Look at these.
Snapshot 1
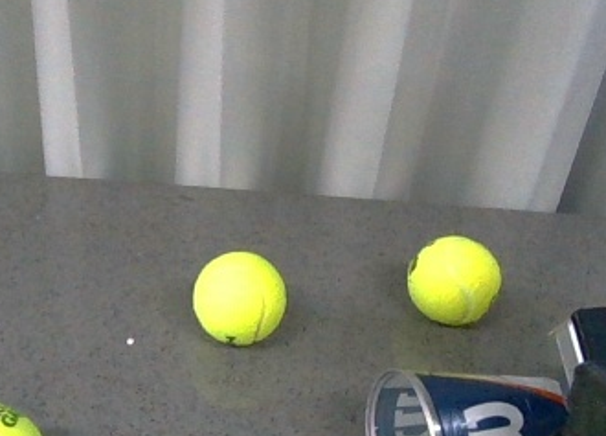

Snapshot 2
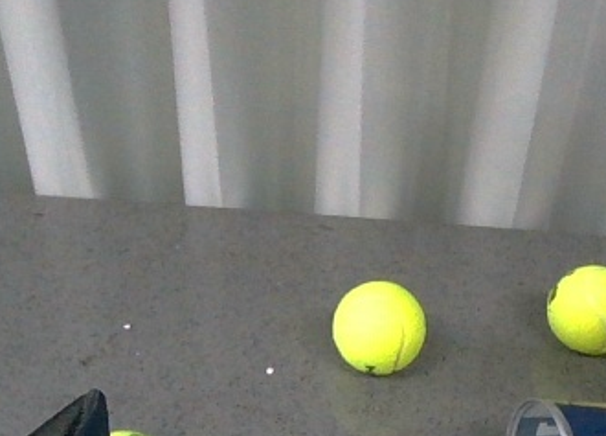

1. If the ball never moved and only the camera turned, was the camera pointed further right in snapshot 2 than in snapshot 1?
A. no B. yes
A. no
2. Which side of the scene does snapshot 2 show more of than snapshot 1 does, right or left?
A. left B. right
A. left
